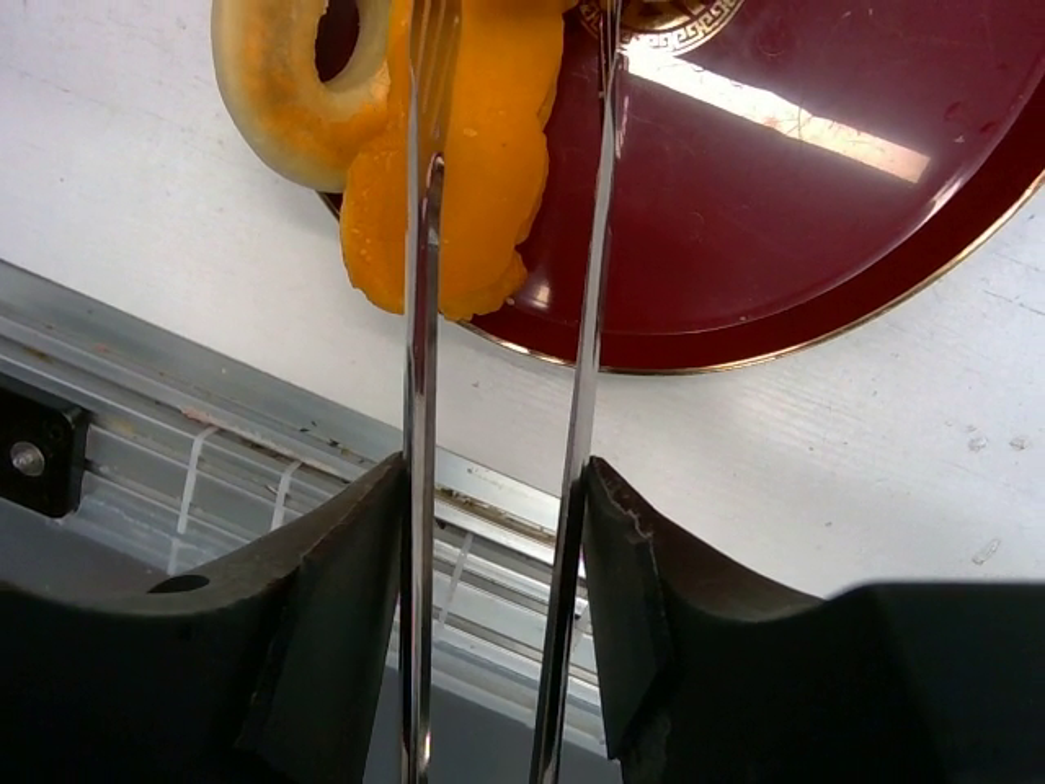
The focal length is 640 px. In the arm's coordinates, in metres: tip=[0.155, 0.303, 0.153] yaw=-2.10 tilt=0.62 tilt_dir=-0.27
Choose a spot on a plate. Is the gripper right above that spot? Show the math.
Plate: pixel (822, 155)
Going straight down, the gripper lands at: (559, 362)
Error right in the picture ≈ 0.095 m
Error up in the picture ≈ 0.079 m
Picture right, in the arm's axes = (cos(yaw), sin(yaw)) = (cos(-2.10), sin(-2.10)) = (-0.505, -0.863)
Picture up, in the arm's axes = (-sin(yaw), cos(yaw)) = (0.863, -0.505)
Move = error right × picture right + error up × picture up = 0.095 × (-0.505, -0.863) + 0.079 × (0.863, -0.505) = (0.020, -0.122) m
Goal = tip + move = (0.155, 0.303) + (0.020, -0.122) = (0.175, 0.181) m
Distance to move = √(0.020² + (-0.122)²) = 0.124 m
Lined up (within 0.02 m)? 0.124 ≥ 0.02, so no
